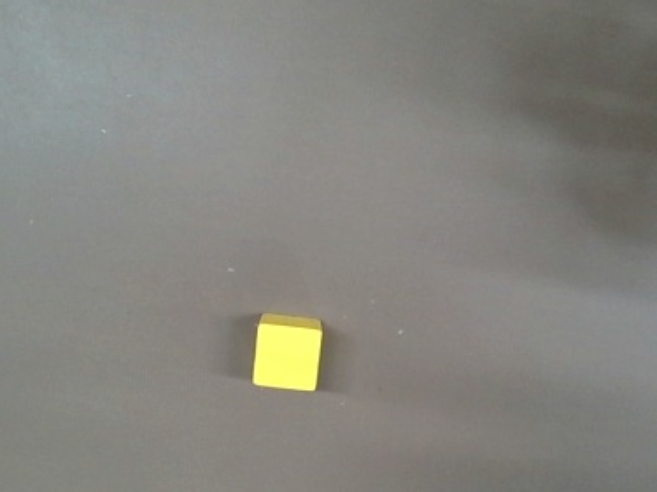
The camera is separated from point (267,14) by 552 millimeters.
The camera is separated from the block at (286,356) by 522 millimeters.
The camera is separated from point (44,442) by 573 millimeters.
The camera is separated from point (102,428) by 573 millimeters.
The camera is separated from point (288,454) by 579 millimeters.
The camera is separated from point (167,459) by 577 millimeters.
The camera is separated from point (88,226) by 560 millimeters.
